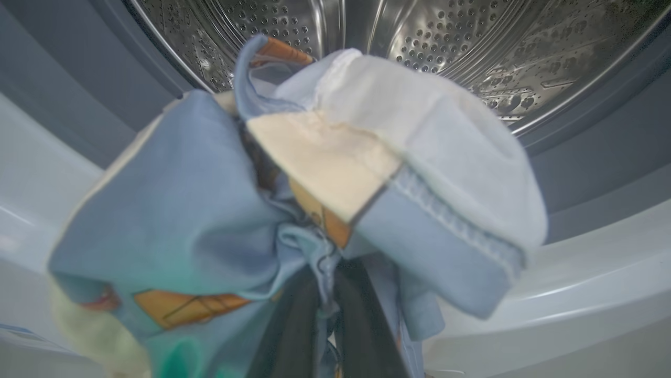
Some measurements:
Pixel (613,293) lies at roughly 14.5 centimeters from the camera.
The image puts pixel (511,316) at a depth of 17.0 centimeters.
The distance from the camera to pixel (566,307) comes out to 15.7 centimeters.
